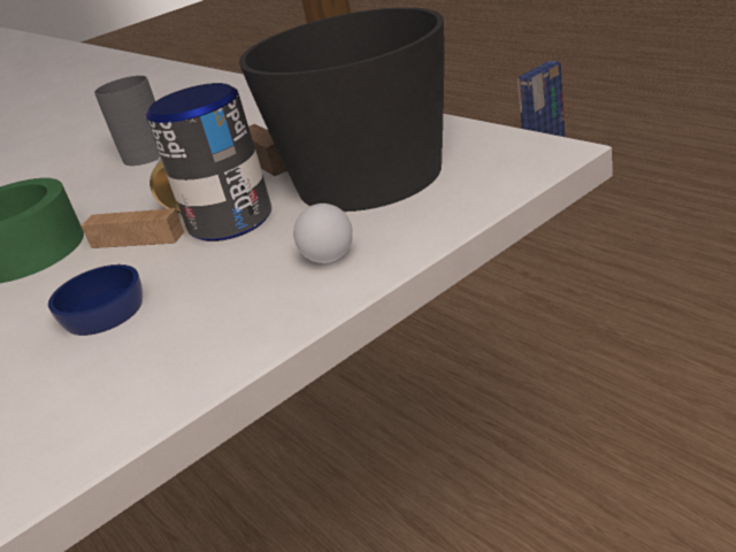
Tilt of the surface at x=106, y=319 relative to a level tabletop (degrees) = 79
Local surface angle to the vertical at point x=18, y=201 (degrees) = 0
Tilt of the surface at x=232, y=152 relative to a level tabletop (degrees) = 90
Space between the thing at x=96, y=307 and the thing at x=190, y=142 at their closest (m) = 0.07
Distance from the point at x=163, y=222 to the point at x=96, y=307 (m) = 0.12
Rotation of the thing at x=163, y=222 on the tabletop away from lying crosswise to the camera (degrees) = 13
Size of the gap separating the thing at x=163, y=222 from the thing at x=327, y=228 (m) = 0.13
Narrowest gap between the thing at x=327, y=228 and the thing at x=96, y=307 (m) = 0.12
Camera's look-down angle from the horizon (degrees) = 31
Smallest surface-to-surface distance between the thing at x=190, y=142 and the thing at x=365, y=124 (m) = 0.01
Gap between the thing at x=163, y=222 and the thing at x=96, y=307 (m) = 0.06
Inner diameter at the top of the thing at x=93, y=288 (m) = 0.06
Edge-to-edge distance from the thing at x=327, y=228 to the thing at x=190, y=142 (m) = 0.07
